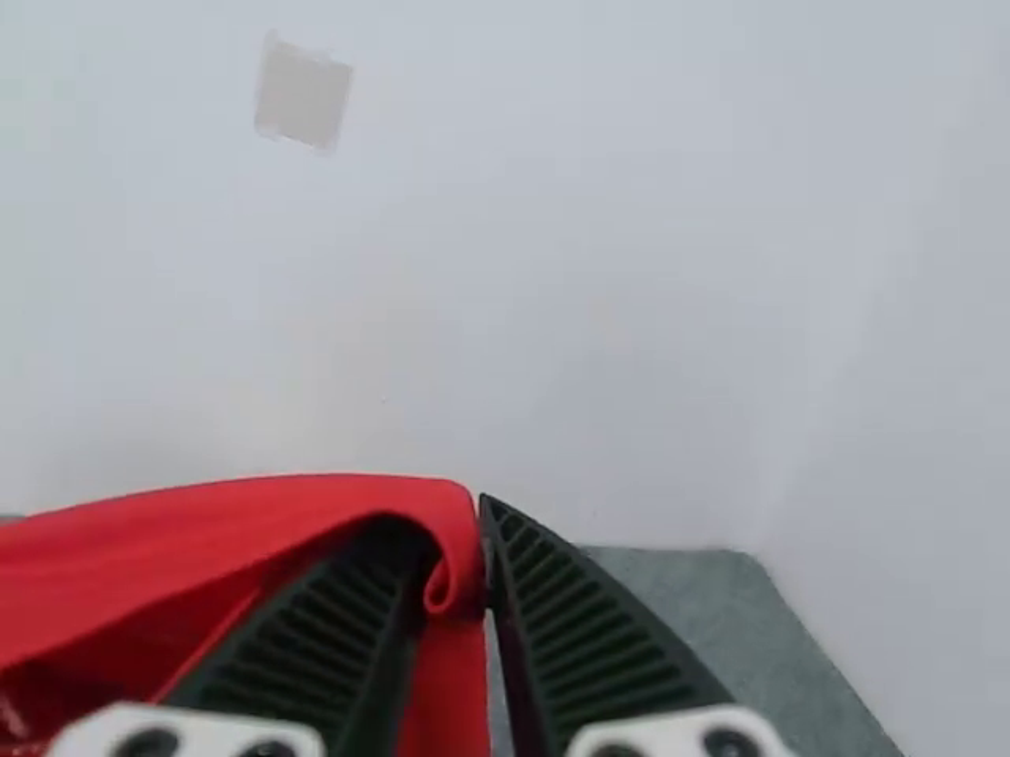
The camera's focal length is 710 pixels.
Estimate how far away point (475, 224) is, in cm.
56.5
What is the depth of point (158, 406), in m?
0.570
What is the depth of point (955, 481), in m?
0.556
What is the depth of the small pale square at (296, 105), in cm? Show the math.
True size ≈ 6.0 cm
Endpoints: (288, 139), (311, 51)
Size in pixels = √((311 − 288)² + (139 − 51)²) = 91 px
Distance = focal length × true size / size in pixels = 710 × 6.0 / 91 = 46.8 cm
